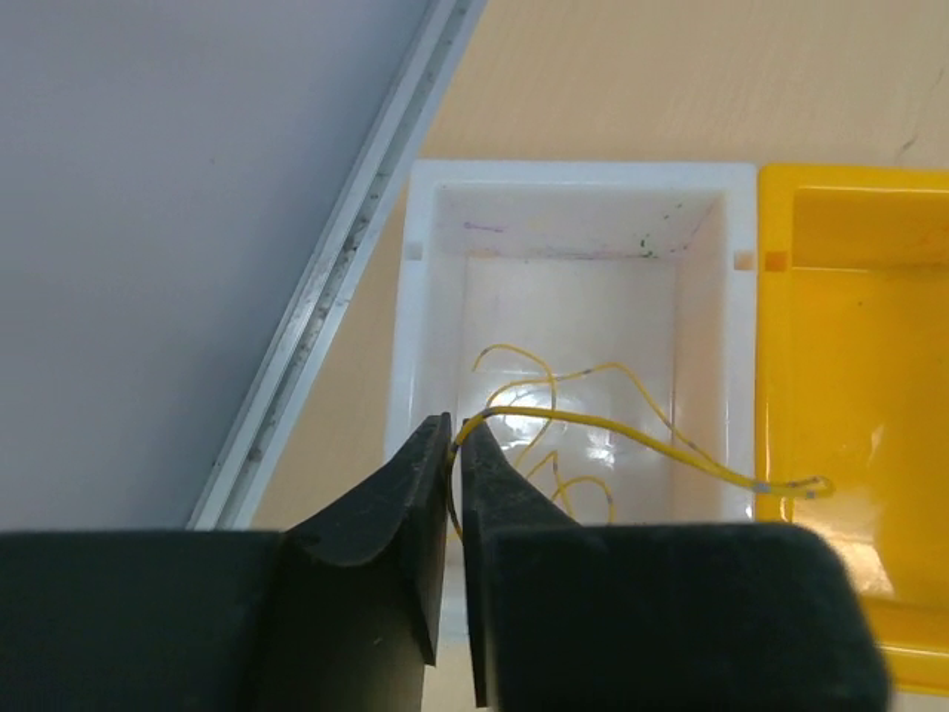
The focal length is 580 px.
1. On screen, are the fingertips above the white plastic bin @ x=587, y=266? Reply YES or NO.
NO
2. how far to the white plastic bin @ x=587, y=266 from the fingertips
Around 5.9 inches
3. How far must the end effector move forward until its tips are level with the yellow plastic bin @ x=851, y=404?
Around 2.4 inches
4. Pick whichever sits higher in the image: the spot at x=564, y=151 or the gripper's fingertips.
The spot at x=564, y=151
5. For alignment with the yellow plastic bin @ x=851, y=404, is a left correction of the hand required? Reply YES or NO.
NO
